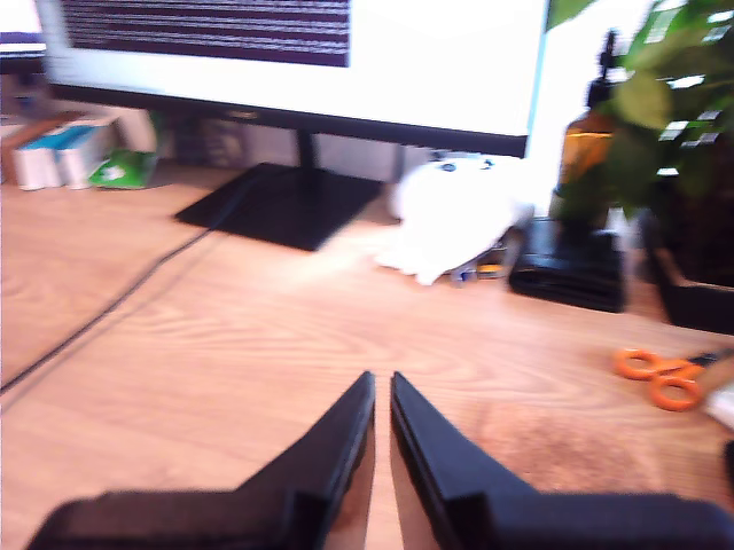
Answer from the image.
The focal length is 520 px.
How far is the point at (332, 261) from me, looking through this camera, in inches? Roughly 19.5 in
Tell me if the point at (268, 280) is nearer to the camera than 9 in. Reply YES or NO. NO
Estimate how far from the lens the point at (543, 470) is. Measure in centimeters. Roughly 29.1 cm
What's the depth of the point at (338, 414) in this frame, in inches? Roughly 4.1 in
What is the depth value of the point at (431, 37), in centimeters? Roughly 40.5 cm
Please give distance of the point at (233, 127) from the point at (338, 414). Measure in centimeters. Roughly 64.5 cm
